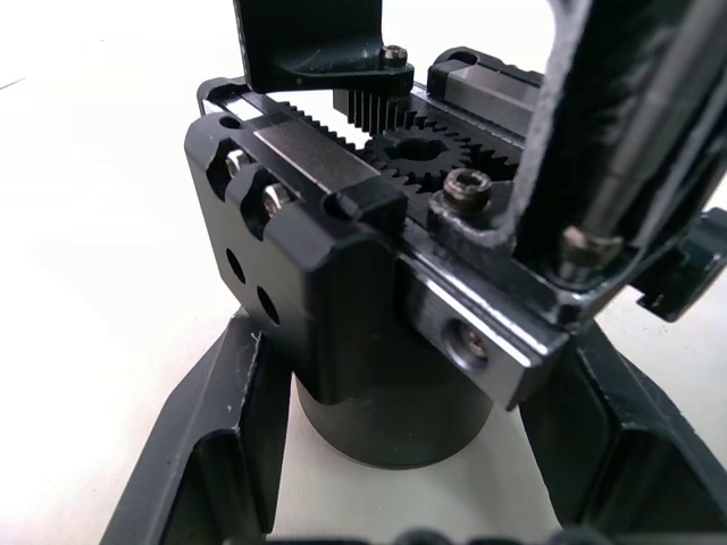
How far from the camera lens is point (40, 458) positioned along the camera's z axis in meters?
0.092

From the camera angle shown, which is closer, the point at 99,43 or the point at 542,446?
the point at 542,446

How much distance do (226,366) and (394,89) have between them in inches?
2.20

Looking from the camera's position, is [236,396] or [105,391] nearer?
[236,396]

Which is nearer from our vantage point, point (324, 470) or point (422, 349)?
point (422, 349)

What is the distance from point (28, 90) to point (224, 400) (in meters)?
0.240

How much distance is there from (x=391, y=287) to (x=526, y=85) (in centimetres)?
4.2

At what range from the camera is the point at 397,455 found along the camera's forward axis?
0.282 feet

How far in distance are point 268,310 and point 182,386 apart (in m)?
0.017

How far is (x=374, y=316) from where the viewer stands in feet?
0.202

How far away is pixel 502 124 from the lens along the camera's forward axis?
7.2cm

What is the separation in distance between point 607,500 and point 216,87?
89 mm

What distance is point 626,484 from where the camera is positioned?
0.203ft

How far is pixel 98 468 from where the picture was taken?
91 millimetres

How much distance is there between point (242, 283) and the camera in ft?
0.234

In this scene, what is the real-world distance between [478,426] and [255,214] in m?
0.064

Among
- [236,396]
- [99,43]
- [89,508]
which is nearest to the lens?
[236,396]

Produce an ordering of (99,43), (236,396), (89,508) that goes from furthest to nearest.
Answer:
1. (99,43)
2. (89,508)
3. (236,396)

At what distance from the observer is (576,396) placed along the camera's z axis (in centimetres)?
6.7

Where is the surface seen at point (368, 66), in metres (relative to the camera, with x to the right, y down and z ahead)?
(0.001, -0.037, 0.080)

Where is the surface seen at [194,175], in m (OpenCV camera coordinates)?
(-0.026, -0.015, 0.070)

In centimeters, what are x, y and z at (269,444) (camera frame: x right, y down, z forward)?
(-1.4, 2.8, 7.0)

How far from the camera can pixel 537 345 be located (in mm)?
55
